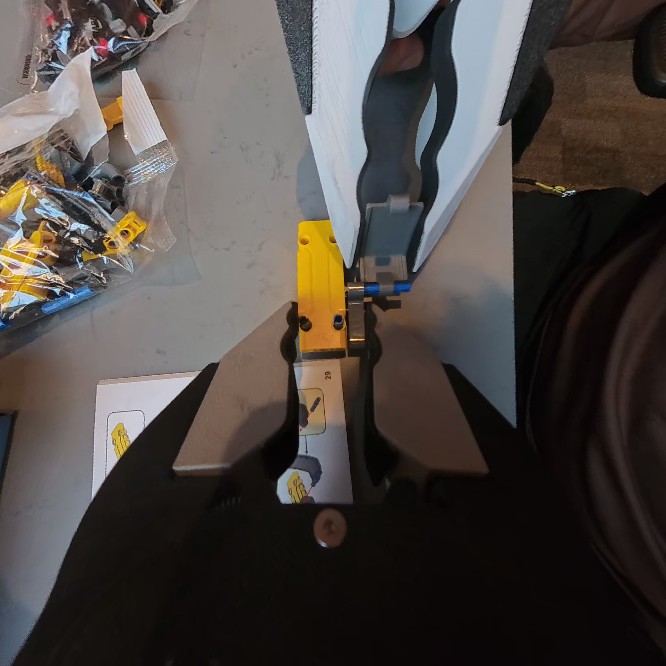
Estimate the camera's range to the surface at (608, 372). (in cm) Looks like 18 centimetres.
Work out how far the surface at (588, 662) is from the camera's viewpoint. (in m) 0.04 metres from the camera.
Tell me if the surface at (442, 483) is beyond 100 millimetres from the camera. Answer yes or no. No.
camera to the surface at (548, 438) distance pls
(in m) Looks like 0.23 metres.
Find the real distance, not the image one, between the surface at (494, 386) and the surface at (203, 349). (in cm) That's roughly 16 centimetres.
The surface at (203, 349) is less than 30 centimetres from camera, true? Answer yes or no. Yes.
